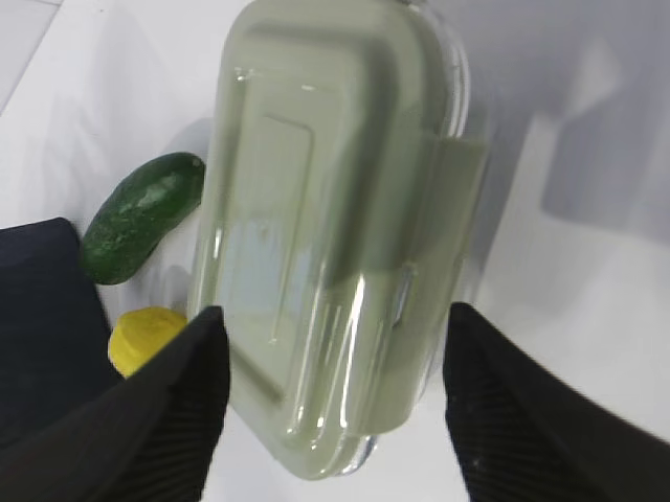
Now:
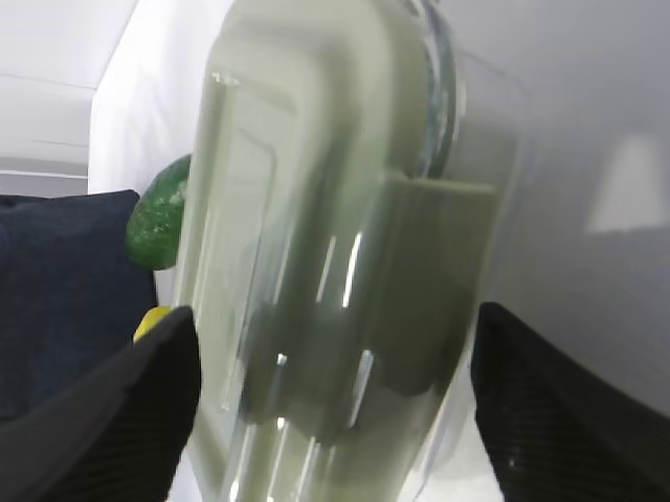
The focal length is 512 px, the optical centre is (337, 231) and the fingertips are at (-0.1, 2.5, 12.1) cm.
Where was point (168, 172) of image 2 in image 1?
[132, 178]
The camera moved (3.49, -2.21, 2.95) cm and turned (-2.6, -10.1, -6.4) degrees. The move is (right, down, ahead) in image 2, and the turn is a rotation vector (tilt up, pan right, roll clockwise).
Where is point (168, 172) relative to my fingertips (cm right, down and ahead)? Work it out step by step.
In image 1: (132, 178)
Lens distortion: small
Corrected for the turn = (132, 178) rotated by (2.6, 10.1, 6.4) degrees = (238, 141)
Parallax in x = 238 - 168 = 70 px
Pixels from centre = 238 - 337 = -99 px
Depth = (focal length * move right - pixels from centre * move ahead) / parallax = (512 * 3.49 - (-99) * 2.95) / 70 = (1786.88 - (-292.05)) / 70 = 2078.93 / 70 = 29.7 cm
Right of the camera = (x - centre x) * depth / focal length = (168 - 337) * 29.7 / 512 = -9.8 cm
Down from the camera = (y - centre y) * depth / focal length = (172 - 231) * 29.7 / 512 = -3.4 cm
From the fingertips = (right, down, depth) - fingertips = (-9.8, -3.4, 29.7) - (-0.1, 2.5, 12.1) = (-9.7, -5.9, 17.6) cm
Would the fingertips close on that exact spot? no
